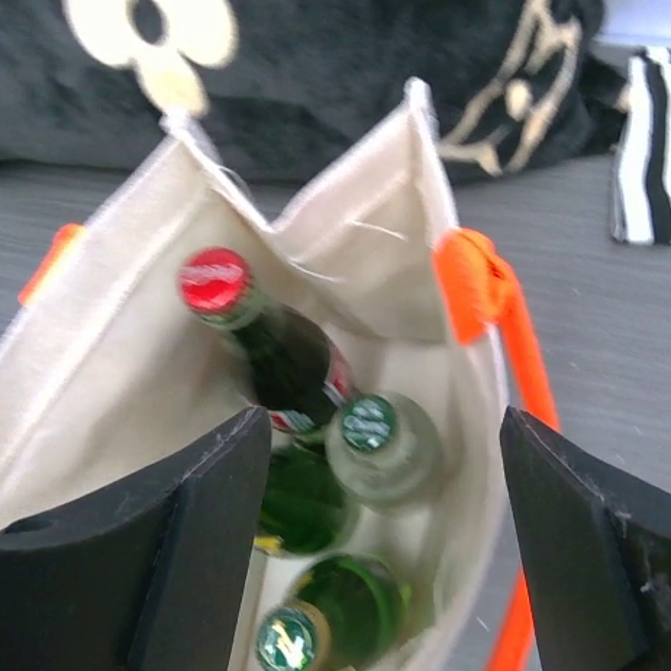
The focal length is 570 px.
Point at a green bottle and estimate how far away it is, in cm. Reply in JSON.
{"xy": [307, 515], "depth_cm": 31.9}
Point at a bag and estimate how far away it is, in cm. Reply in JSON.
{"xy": [105, 377], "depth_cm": 25.4}
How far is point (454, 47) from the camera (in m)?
0.351
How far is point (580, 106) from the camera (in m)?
0.469
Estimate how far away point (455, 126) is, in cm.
39.7
